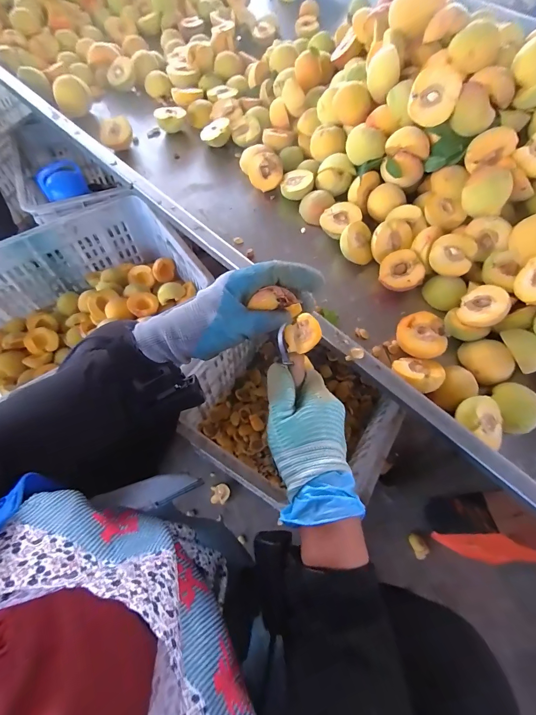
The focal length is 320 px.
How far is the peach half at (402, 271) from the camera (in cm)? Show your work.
Endpoints: (378, 271), (425, 271)
Actual size ≈ 6.6 cm
Apparent size = 425 - 378 = 47 px
Distance = focal length × actual size / apparent size = 320 × 6.6 / 47 = 44.9 cm
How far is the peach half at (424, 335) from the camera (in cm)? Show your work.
Endpoints: (395, 338), (447, 338)
Actual size ≈ 6.5 cm
Apparent size = 447 - 395 = 52 px
Distance = focal length × actual size / apparent size = 320 × 6.5 / 52 = 40.0 cm
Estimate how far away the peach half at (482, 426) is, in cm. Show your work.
Endpoints: (458, 406), (502, 441)
Actual size ≈ 6.2 cm
Apparent size = √((502 - 458)² + (441 - 406)²) = 56 px
Distance = focal length × actual size / apparent size = 320 × 6.2 / 56 = 35.4 cm
